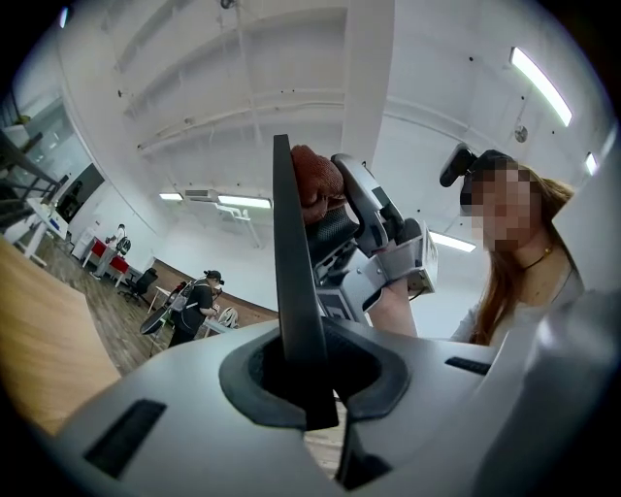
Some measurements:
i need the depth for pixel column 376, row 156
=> 196.9 centimeters
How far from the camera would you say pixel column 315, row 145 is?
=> 195.7 centimeters
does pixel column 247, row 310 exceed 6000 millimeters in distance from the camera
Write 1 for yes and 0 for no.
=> 0
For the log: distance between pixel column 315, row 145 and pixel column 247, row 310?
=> 350.0 centimeters
